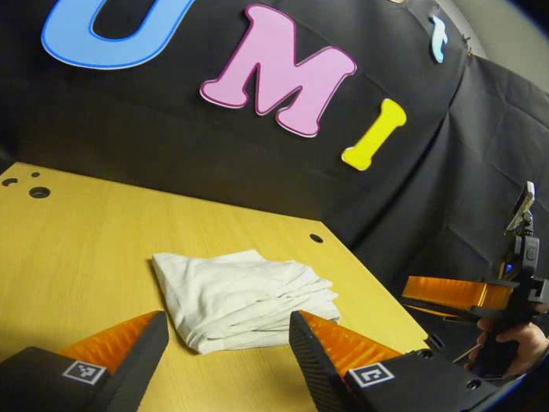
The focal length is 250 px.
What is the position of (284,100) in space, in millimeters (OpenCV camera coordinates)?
(30, -274, 527)

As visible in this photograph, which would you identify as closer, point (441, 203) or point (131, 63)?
point (131, 63)

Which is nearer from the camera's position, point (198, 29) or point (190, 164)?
point (198, 29)

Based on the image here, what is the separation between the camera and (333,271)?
2.345 ft

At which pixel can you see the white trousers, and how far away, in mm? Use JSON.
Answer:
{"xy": [245, 299], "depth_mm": 372}

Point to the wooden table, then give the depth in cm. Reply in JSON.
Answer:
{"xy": [46, 269], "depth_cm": 24.9}

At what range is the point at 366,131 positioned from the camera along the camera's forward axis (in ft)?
2.293

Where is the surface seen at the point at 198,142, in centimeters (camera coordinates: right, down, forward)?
(-17.5, -17.1, 54.7)

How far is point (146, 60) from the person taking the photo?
0.355 metres

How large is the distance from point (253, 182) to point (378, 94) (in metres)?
0.472

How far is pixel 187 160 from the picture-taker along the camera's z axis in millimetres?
575

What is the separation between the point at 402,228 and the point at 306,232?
1.643 feet

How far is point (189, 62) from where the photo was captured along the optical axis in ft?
1.292

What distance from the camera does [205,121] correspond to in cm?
51.1

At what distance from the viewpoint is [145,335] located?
0.310 ft

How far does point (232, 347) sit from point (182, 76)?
0.554 m

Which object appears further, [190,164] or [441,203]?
[441,203]

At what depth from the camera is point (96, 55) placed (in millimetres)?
297

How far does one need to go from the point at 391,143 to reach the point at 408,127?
95 mm
